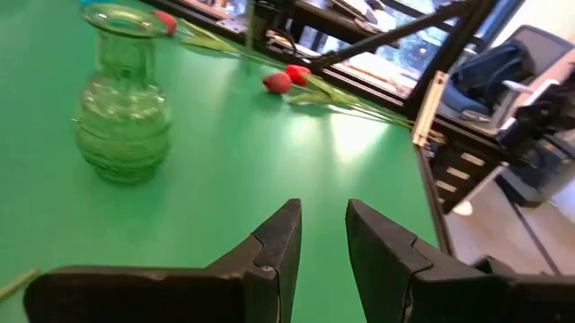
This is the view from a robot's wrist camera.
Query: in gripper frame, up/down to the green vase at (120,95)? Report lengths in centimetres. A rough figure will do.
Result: up by 3
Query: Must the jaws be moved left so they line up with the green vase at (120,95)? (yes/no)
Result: yes
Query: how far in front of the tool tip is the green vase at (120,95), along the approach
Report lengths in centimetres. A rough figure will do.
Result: 12
